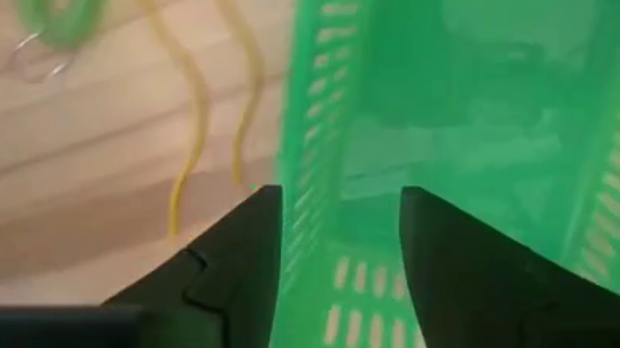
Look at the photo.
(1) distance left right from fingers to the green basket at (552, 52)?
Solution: 7.3 cm right
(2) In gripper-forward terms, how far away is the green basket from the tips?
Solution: 7.1 cm
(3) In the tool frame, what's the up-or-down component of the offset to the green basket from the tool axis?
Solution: 1.7 cm up
